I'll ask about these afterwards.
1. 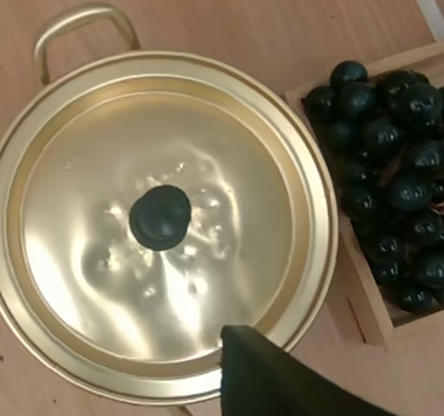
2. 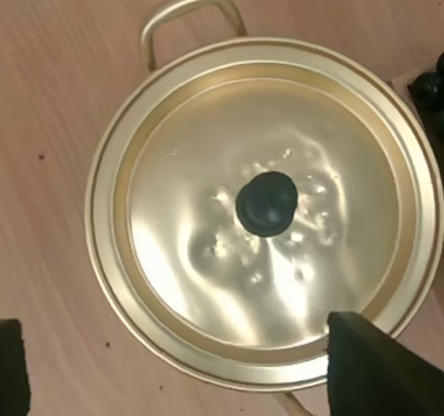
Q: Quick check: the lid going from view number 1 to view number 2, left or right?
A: right
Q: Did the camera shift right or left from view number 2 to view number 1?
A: right
